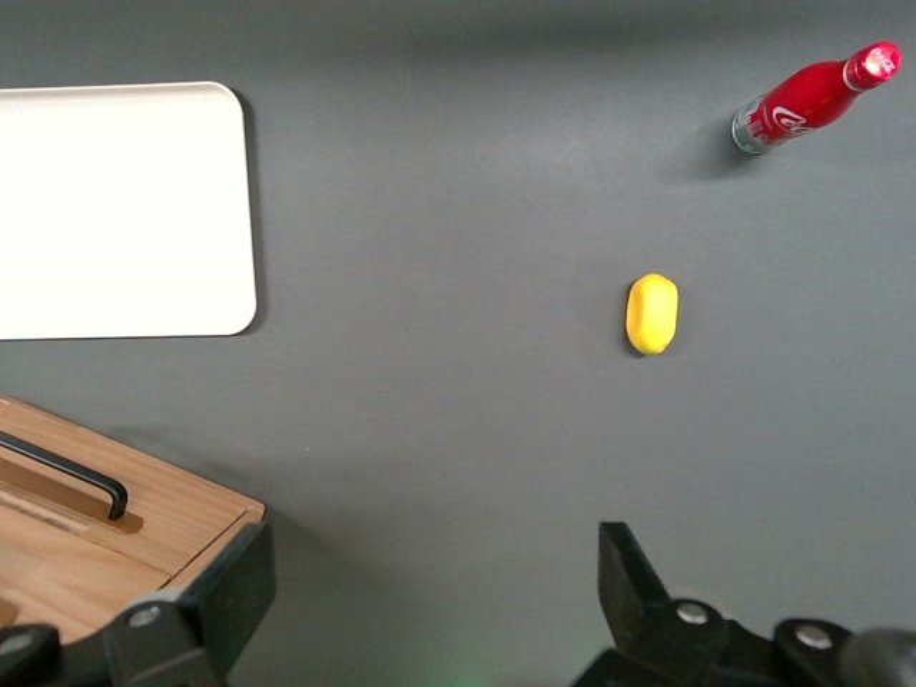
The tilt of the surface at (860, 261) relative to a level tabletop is 0°.
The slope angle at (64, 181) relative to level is 0°.
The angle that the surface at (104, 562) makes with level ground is 72°.
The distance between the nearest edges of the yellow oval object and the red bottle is 14.6cm.
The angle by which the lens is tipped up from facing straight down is 7°.
